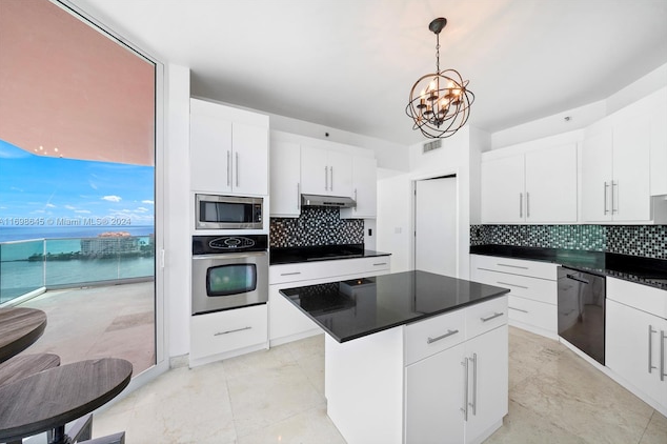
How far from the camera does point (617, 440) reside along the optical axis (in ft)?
4.73

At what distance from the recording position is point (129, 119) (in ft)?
6.16

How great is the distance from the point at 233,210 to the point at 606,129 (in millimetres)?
3670

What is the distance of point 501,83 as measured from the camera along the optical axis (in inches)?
97.5

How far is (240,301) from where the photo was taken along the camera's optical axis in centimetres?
233

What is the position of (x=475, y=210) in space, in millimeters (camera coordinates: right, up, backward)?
(2040, 156, -3496)

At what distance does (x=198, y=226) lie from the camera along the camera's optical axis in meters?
2.18

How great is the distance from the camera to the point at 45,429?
2.44ft

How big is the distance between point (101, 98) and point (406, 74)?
246 cm

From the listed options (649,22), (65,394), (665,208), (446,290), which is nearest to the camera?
(65,394)

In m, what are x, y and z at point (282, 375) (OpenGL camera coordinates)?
(-0.43, -1.31, -2.07)

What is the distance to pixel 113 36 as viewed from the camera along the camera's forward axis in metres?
1.78

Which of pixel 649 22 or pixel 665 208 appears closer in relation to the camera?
pixel 649 22

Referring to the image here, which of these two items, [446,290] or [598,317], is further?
[598,317]

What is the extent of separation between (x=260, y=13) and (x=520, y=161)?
3.36 m

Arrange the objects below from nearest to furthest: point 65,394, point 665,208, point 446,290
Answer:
point 65,394 < point 446,290 < point 665,208

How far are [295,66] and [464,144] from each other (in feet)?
8.56

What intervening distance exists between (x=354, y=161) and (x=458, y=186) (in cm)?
161

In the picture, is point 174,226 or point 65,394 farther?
point 174,226

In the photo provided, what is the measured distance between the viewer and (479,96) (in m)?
2.72

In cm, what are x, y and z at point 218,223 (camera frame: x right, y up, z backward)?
(-107, -2, -225)

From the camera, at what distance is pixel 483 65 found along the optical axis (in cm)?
219

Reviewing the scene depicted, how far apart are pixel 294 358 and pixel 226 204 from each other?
1609mm
